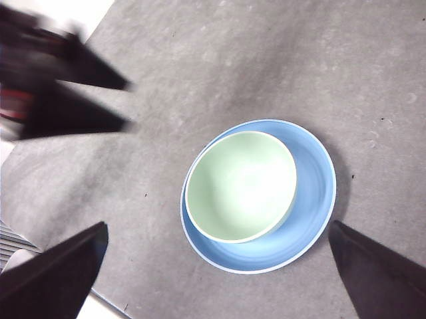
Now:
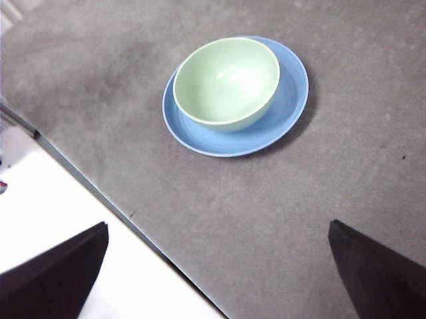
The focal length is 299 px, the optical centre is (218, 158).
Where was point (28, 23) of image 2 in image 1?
[17, 152]
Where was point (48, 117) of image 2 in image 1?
[44, 232]
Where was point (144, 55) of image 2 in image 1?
[112, 150]
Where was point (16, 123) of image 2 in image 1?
[20, 247]
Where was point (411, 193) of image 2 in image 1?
[368, 210]
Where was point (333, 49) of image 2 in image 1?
[265, 93]
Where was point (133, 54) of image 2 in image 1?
[103, 152]
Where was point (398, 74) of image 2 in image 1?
[327, 97]
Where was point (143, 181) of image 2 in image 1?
[129, 270]
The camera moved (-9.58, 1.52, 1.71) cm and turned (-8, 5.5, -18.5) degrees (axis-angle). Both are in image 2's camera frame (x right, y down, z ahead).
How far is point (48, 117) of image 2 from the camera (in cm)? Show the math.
In image 1: (44, 232)
Lens distortion: small
Without the rotation = (44, 232) rotated by (8, -5.5, 18.5) degrees = (-3, 127)
Disparity in x = -3 - 48 = -51 px
Pixels from centre = -3 - 218 = -221 px
Depth = (focal length * move right - pixels from centre * move ahead) / disparity = (299 * (-9.58) - (-221) * 1.71) / (-51) = (-2864.42 - (-377.91)) / (-51) = -2486.51 / (-51) = 48.8 cm
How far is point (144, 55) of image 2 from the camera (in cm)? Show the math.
In image 1: (112, 150)
Lens distortion: small
Without the rotation = (112, 150) rotated by (8, -5.5, 18.5) degrees = (92, 67)
Disparity in x = 92 - 144 = -52 px
Pixels from centre = 92 - 218 = -126 px
Depth = (focal length * move right - pixels from centre * move ahead) / disparity = (299 * (-9.58) - (-126) * 1.71) / (-52) = (-2864.42 - (-215.46)) / (-52) = -2648.96 / (-52) = 50.9 cm
